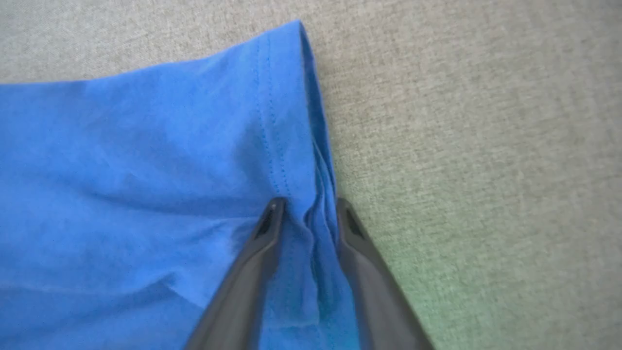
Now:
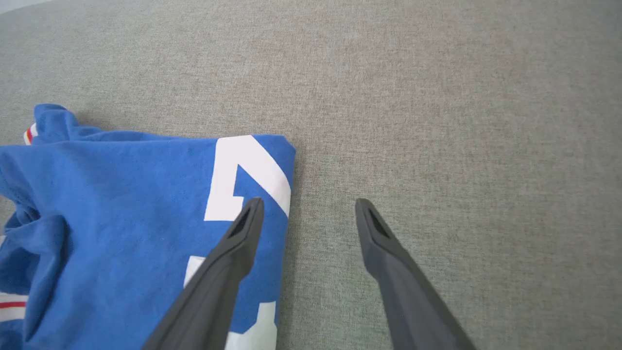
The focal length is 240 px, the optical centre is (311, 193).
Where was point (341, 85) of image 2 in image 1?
out of view
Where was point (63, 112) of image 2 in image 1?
out of view
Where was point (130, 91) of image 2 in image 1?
out of view
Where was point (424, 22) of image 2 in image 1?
out of view
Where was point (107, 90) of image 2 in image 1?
out of view
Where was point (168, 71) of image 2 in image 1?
out of view
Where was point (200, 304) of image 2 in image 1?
on the gripper
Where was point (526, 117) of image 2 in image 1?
out of view
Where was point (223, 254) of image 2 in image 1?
on the gripper
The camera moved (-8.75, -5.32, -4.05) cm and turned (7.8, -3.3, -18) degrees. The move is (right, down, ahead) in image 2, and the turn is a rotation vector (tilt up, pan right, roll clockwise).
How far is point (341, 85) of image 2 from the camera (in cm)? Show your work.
In image 1: out of view, so can't triangulate
Depth by eye ≈ 19.1 cm
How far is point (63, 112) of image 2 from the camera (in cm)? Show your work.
In image 1: out of view, so can't triangulate
Depth by eye ≈ 19.2 cm
